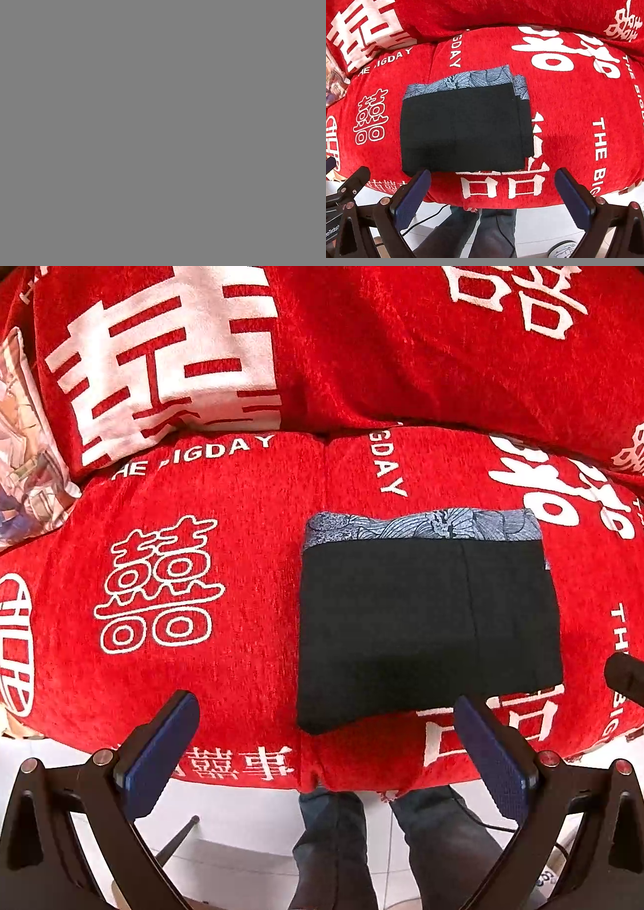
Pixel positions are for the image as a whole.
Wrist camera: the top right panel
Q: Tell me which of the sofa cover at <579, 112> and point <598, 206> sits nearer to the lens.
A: point <598, 206>
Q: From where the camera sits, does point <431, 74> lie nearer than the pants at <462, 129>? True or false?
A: False
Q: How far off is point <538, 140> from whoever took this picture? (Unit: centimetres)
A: 31.0
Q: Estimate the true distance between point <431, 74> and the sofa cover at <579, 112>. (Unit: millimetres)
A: 419
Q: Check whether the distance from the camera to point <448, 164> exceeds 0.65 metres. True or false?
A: False
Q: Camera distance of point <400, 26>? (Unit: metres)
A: 0.302
